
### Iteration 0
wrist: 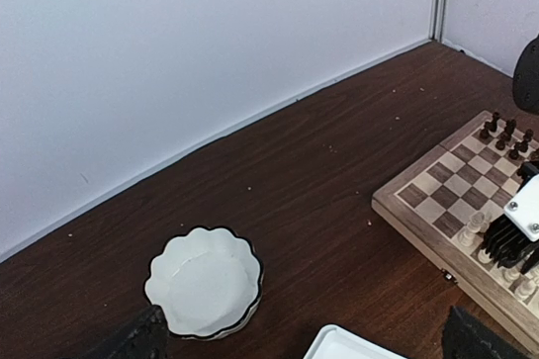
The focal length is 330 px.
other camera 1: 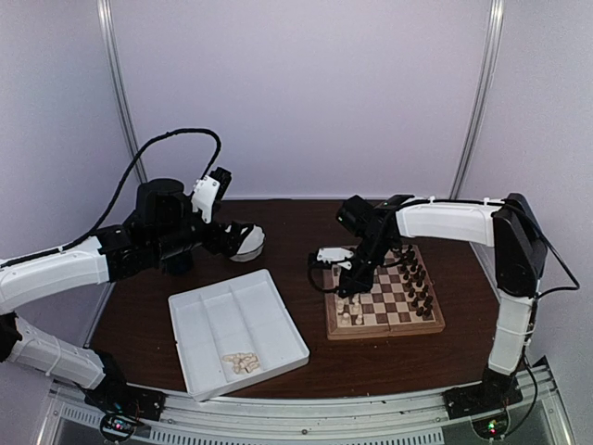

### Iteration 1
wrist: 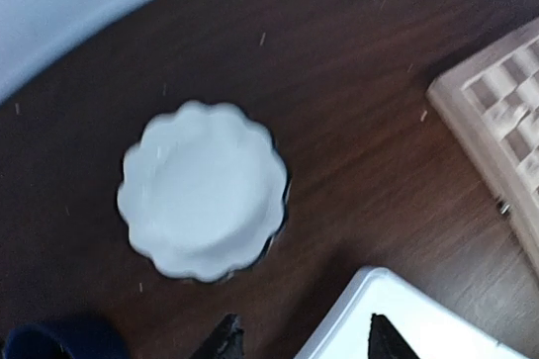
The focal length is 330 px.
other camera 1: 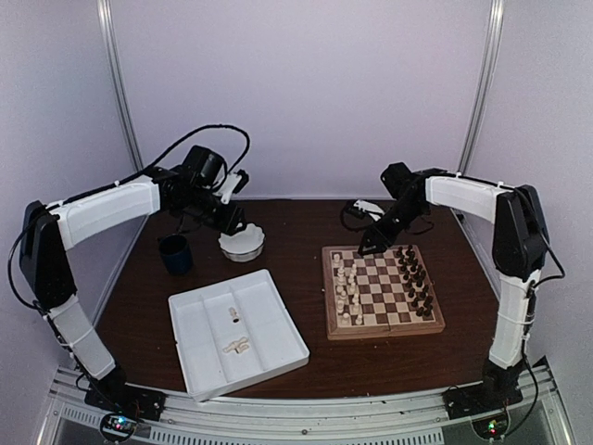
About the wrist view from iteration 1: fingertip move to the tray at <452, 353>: right: 0.13 m; down: 0.18 m; forward: 0.09 m
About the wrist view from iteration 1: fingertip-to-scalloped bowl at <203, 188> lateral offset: left: 0.09 m
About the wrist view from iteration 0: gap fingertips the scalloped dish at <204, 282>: 0.31 m
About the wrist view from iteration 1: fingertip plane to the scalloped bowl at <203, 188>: 0.18 m
